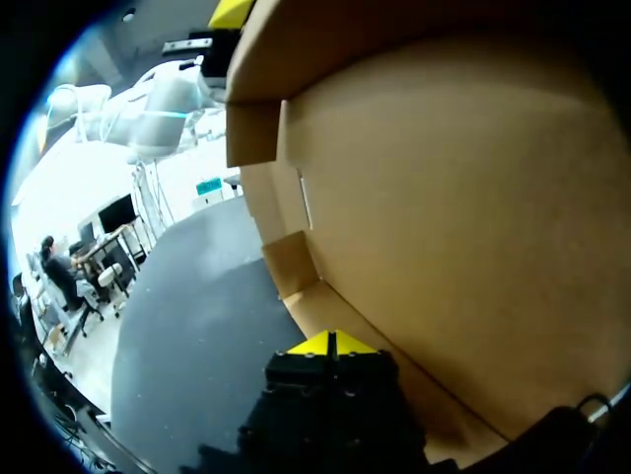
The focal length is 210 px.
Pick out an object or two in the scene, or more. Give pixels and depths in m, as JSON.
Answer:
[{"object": "broad panel", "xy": [454, 197], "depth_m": 0.048}]

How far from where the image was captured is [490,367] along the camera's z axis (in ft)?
0.17

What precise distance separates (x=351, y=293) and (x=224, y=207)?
49.8cm

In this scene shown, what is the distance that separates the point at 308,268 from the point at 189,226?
1.310 ft

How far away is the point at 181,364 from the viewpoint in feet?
0.34

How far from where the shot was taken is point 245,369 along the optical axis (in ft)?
0.34

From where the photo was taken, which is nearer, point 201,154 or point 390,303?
point 390,303

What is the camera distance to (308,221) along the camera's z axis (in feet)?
0.46

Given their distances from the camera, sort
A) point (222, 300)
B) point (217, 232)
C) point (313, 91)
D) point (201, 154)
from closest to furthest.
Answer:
point (313, 91) < point (222, 300) < point (217, 232) < point (201, 154)

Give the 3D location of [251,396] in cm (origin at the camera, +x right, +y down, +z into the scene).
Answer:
(-4.3, 7.9, 8.8)

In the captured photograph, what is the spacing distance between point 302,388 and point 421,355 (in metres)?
0.06

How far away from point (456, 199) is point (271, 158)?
0.397 feet

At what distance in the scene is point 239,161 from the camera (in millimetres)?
115

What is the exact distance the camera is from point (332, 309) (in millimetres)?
142

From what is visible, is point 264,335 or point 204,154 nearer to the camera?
point 264,335

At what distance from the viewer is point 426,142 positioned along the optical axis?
0.154 ft

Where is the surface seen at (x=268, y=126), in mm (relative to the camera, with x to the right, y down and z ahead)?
(-40, -83, 113)

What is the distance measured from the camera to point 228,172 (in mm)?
2430
